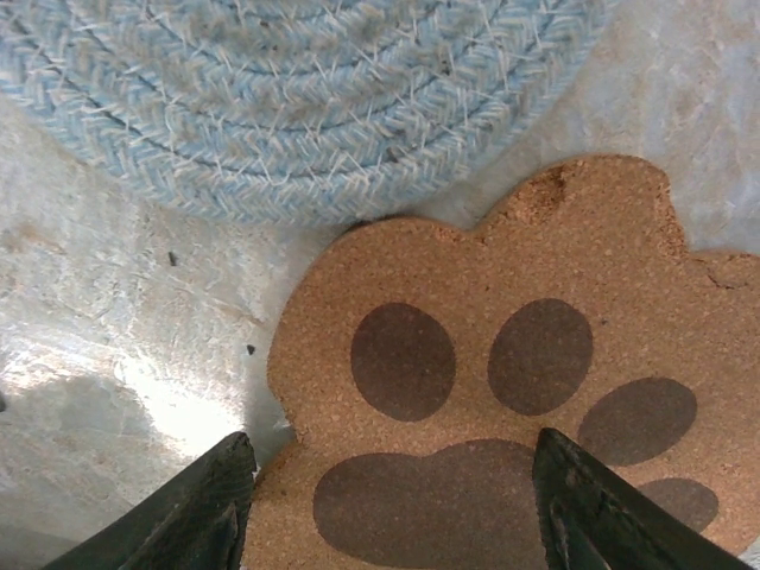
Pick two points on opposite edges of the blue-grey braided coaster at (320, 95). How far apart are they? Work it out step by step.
Physical size: about 8.0 cm
Edges: (31, 112), (542, 112)
Size in the image = 542 - 31 = 511 px
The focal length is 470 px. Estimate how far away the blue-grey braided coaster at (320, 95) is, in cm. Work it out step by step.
Depth = focal length * physical size / size in the image = 470 * 8.0 / 511 = 7.4 cm
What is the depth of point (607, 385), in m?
0.092
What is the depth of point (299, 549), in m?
0.103
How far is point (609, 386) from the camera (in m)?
0.092
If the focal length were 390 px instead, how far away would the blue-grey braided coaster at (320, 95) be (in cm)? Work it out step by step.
Depth = focal length * physical size / size in the image = 390 * 8.0 / 511 = 6.1 cm
